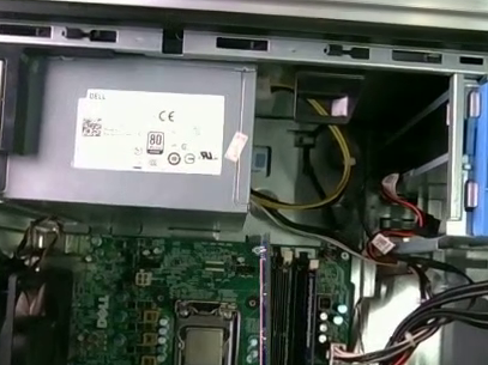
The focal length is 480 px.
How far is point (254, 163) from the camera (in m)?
0.41
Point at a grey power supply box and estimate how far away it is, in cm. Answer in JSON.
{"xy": [143, 135], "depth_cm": 25.1}
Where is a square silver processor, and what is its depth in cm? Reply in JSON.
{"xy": [202, 354], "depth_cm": 38.1}
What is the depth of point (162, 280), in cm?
38.9
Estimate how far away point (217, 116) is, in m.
0.25
